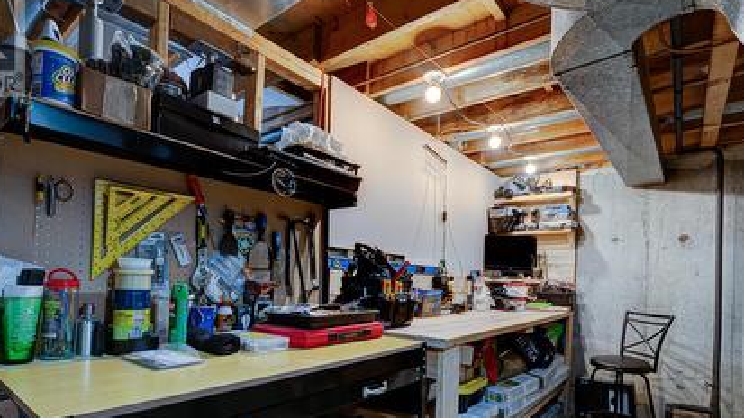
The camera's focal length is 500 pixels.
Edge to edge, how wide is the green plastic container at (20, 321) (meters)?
Around 0.089 m.

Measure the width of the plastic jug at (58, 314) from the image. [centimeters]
Around 7.7 cm.

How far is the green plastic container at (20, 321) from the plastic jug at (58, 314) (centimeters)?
Around 8.8 cm.

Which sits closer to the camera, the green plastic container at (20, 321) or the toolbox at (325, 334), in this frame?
The green plastic container.

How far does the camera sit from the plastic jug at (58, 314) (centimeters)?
Around 123.7 cm.

